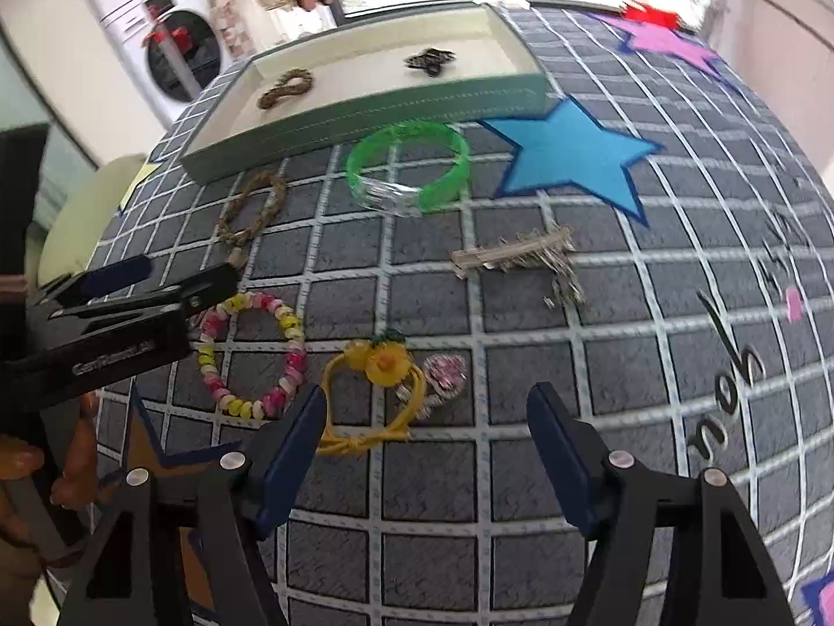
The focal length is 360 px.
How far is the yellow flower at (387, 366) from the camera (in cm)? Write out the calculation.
Actual span ≈ 1.8 cm
Edge pixels: (381, 386), (395, 342)
Span in pixels = sqrt((395 - 381)^2 + (386 - 342)^2) = 46 px
Distance from the camera = focal length * actual span / span in pixels = 360 * 1.8 / 46 = 14.1 cm
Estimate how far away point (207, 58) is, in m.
1.180
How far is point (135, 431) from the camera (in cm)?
15.2
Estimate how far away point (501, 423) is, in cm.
13.2
